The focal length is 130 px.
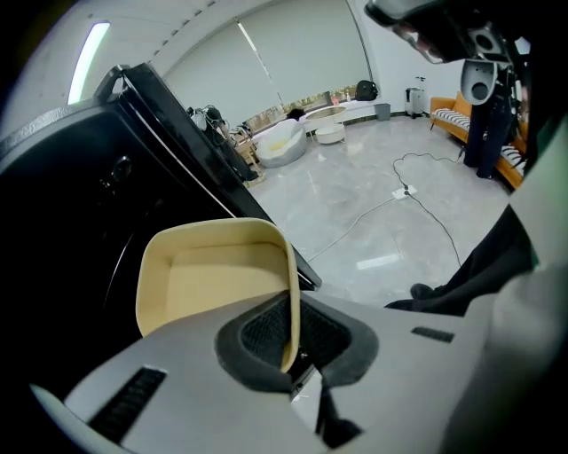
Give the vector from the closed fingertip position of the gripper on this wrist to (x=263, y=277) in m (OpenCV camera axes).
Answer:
(-0.030, -0.006, 0.008)

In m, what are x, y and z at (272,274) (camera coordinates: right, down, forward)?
(-0.012, 0.045, 0.118)

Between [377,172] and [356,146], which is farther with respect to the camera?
[356,146]

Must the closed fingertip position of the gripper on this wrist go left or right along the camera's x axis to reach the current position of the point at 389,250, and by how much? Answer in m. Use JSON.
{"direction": "right", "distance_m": 0.674}

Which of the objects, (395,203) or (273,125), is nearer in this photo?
(395,203)

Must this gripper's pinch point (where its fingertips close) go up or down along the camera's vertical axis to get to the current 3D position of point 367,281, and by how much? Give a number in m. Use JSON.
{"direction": "down", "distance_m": 0.294}

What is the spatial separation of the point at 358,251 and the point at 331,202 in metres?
0.522

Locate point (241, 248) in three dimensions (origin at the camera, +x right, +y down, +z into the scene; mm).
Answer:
(-43, 22, 124)

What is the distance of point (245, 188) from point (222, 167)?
6.2 centimetres

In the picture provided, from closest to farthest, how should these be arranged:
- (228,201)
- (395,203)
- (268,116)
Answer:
1. (228,201)
2. (395,203)
3. (268,116)

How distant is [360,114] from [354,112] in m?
0.137

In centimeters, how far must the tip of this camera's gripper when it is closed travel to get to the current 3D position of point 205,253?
9.6

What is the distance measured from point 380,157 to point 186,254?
1.851 meters

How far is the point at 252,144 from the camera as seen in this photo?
219.7 cm

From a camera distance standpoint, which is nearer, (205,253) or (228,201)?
(205,253)

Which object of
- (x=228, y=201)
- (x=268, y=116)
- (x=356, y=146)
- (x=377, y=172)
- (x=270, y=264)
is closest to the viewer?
(x=270, y=264)

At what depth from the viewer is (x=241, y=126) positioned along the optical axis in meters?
2.096

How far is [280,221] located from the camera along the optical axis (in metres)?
1.310

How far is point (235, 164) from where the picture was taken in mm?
1765

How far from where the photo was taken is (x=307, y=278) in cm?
65.3

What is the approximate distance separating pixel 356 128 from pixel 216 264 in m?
2.791

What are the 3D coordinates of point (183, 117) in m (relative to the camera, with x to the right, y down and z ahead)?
(-0.144, -0.151, 0.127)

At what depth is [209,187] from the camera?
19.1cm

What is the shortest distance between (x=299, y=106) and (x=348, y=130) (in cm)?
103.2

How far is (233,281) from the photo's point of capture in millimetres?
118

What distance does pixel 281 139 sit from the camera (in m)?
2.023

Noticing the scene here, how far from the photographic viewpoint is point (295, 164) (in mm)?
1850
